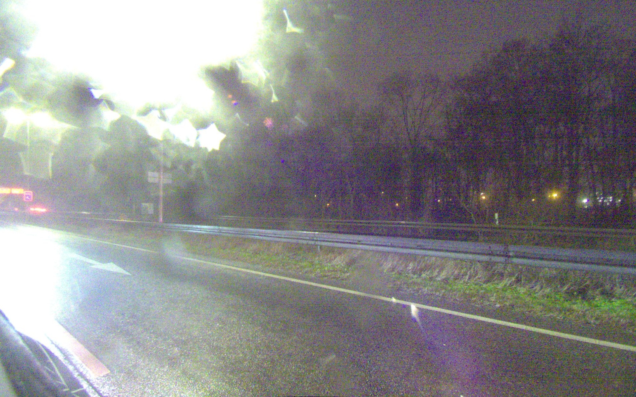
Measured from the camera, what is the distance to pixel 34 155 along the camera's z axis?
33404 millimetres

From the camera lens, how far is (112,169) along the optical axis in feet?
207

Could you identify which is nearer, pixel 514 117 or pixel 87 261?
pixel 87 261

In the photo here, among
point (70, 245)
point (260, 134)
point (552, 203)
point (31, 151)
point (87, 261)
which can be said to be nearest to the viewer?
point (87, 261)

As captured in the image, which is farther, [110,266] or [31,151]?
[31,151]

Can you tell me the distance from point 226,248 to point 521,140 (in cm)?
2300

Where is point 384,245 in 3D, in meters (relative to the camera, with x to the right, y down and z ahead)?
(1.43, 0.94, 6.60)

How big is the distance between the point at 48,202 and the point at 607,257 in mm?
43240

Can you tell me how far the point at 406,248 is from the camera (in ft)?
20.6

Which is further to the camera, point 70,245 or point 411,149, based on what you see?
point 411,149

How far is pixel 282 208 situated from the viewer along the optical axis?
31630mm

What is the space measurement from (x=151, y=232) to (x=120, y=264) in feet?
21.8

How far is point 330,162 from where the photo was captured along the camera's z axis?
2444 centimetres

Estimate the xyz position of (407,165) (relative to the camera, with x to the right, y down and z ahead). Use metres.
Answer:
(11.67, -3.83, 40.73)

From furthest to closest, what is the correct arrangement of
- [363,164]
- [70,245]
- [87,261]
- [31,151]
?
[31,151] → [363,164] → [70,245] → [87,261]

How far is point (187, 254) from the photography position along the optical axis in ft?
31.6

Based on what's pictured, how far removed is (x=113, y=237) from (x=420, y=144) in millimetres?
35999

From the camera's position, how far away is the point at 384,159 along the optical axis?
84.7 feet

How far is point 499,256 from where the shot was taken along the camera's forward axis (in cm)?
521

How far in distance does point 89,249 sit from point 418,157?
35.7 m

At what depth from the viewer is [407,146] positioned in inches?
1604

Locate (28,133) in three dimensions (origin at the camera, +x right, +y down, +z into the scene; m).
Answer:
(-28.76, -6.30, 33.38)

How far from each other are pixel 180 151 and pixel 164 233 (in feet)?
126
